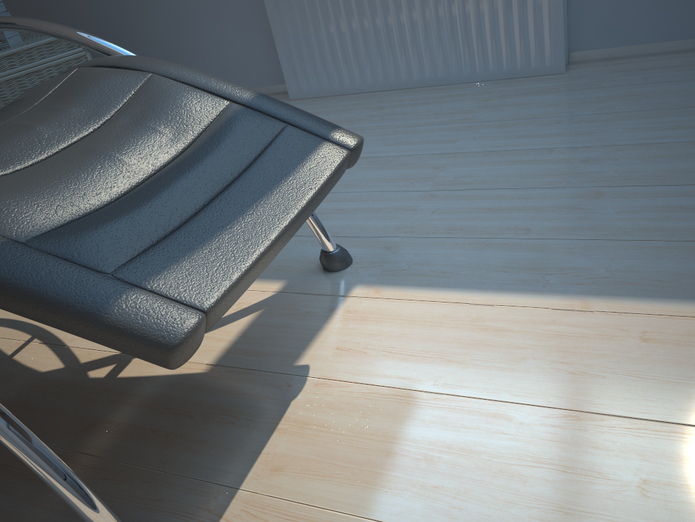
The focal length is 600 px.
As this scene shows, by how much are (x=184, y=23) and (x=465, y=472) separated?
2673mm

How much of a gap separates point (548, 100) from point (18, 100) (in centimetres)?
161

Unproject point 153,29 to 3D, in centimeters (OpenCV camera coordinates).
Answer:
(-96, -115, 299)

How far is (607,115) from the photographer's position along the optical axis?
1843 millimetres

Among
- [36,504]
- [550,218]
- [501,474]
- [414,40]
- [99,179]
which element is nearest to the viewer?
[501,474]

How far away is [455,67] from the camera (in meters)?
2.41

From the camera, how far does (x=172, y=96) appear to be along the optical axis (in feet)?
3.70

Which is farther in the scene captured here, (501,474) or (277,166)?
(277,166)

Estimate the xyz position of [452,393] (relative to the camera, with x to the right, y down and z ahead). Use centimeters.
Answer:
(17, 22, 100)

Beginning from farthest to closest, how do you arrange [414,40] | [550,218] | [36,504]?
[414,40] → [550,218] → [36,504]

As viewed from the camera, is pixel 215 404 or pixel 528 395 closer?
pixel 528 395

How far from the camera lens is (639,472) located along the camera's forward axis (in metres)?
0.80

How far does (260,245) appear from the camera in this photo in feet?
2.78

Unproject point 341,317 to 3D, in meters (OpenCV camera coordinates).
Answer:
(-0.01, 0.12, 1.25)

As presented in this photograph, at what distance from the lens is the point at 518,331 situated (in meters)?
1.10

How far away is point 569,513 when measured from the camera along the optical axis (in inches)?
30.6

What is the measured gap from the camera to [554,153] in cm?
169

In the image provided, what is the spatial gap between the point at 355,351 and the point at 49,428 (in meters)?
0.60

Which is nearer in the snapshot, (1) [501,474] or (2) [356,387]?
(1) [501,474]

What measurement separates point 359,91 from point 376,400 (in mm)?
1867

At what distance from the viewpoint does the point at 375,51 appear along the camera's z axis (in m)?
2.49

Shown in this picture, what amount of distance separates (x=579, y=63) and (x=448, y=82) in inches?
19.8

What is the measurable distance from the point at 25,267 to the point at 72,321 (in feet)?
0.31
